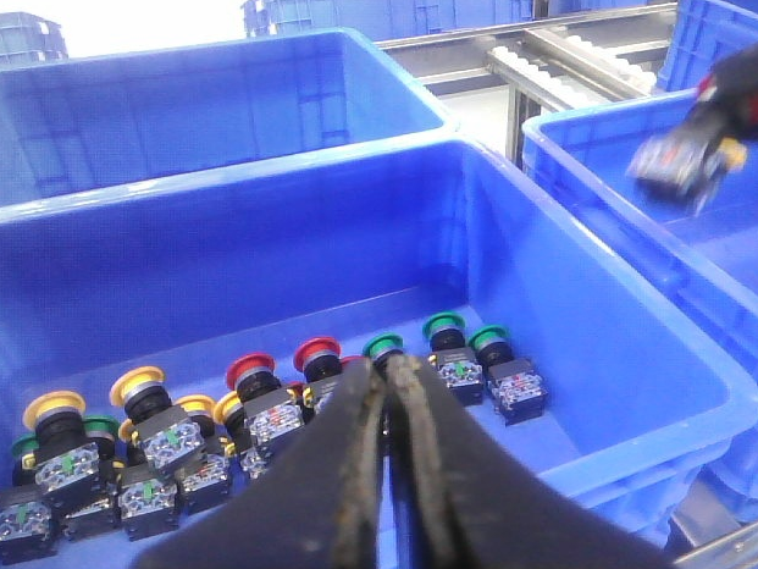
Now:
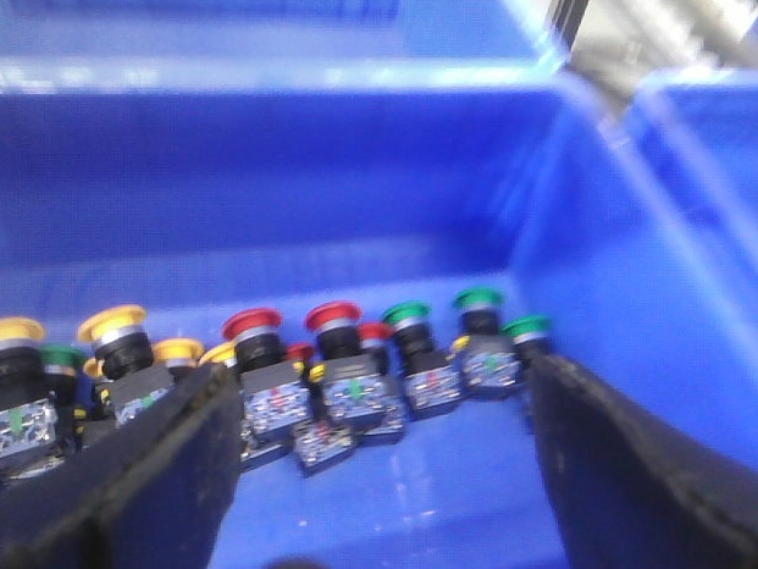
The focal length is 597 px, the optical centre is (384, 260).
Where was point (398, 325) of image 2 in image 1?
[376, 355]
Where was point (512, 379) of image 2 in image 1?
[479, 377]
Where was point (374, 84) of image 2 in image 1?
[312, 165]
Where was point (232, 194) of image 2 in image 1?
[222, 276]
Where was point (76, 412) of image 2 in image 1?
[114, 463]
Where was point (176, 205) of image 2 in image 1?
[179, 294]
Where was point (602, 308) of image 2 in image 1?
[533, 297]
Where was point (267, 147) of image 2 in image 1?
[241, 229]
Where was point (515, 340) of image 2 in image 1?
[479, 348]
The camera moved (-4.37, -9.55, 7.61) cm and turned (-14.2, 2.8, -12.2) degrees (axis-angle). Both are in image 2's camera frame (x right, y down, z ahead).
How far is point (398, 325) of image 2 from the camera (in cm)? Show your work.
Same point in image 1: (376, 355)
Lens distortion: small
With the camera's turn undone = (376, 355) rotated by (14.2, -2.8, 12.2) degrees = (343, 200)
Disparity in y = 200 − 325 = -125 px
Pixels from centre = 200 − 260 = -60 px
Depth = (focal length × move down − pixels from centre × move ahead) / disparity = (597 × (-9.55) − (-60) × 7.61) / (-125) = (-5701.35 − (-456.6)) / (-125) = -5244.75 / (-125) = 42.0 cm
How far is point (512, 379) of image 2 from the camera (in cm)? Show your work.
Same point in image 1: (479, 377)
Lens distortion: small
With the camera's turn undone = (479, 377) rotated by (14.2, -2.8, 12.2) degrees = (437, 242)
Disparity in y = 242 − 379 = -137 px
Pixels from centre = 242 − 260 = -18 px
Depth = (focal length × move down − pixels from centre × move ahead) / disparity = (597 × (-9.55) − (-18) × 7.61) / (-137) = (-5701.35 − (-136.98)) / (-137) = -5564.37 / (-137) = 40.6 cm
